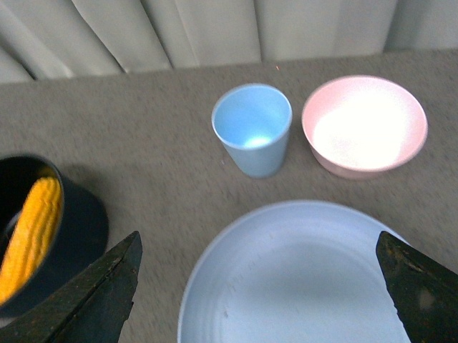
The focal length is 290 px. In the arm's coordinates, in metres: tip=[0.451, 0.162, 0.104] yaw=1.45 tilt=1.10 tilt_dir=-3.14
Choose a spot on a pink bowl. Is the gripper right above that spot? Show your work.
Pink bowl: pixel (365, 125)
Going straight down, the gripper lands at: (287, 309)
Offset right in the image ≈ 0.110 m
Offset up in the image ≈ 0.193 m
Image right, in the arm's axes = (cos(yaw), sin(yaw)) = (cos(1.45), sin(1.45)) = (0.121, 0.993)
Image up, in the arm's axes = (-sin(yaw), cos(yaw)) = (-0.993, 0.121)
Move = offset right * image right + offset up * image up = 0.110 * (0.121, 0.993) + 0.193 * (-0.993, 0.121) = (-0.178, 0.133) m
New position = tip + move = (0.451, 0.162) + (-0.178, 0.133) = (0.273, 0.295) m
Distance to move = sqrt((-0.178)^2 + 0.133^2) = 0.222 m
Lined up (within 0.02 m)? 0.222 >= 0.02, so no
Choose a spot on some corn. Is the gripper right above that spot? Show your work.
Corn: pixel (33, 231)
Going straight down, the gripper lands at: (287, 309)
Offset right in the image ≈ -0.260 m
Offset up in the image ≈ 0.075 m
Image right, in the arm's axes = (cos(yaw), sin(yaw)) = (cos(1.45), sin(1.45)) = (0.121, 0.993)
Image up, in the arm's axes = (-sin(yaw), cos(yaw)) = (-0.993, 0.121)
Move = offset right * image right + offset up * image up = -0.260 * (0.121, 0.993) + 0.075 * (-0.993, 0.121) = (-0.106, -0.249) m
New position = tip + move = (0.451, 0.162) + (-0.106, -0.249) = (0.345, -0.087) m
Distance to move = sqrt((-0.106)^2 + (-0.249)^2) = 0.271 m
Lined up (within 0.02 m)? 0.271 >= 0.02, so no
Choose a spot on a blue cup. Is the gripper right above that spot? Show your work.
Blue cup: pixel (252, 117)
Going straight down, the gripper lands at: (287, 309)
Offset right in the image ≈ -0.016 m
Offset up in the image ≈ 0.186 m
Image right, in the arm's axes = (cos(yaw), sin(yaw)) = (cos(1.45), sin(1.45)) = (0.121, 0.993)
Image up, in the arm's axes = (-sin(yaw), cos(yaw)) = (-0.993, 0.121)
Move = offset right * image right + offset up * image up = -0.016 * (0.121, 0.993) + 0.186 * (-0.993, 0.121) = (-0.187, 0.007) m
New position = tip + move = (0.451, 0.162) + (-0.187, 0.007) = (0.264, 0.169) m
Distance to move = sqrt((-0.187)^2 + 0.007^2) = 0.187 m
Lined up (within 0.02 m)? 0.187 >= 0.02, so no
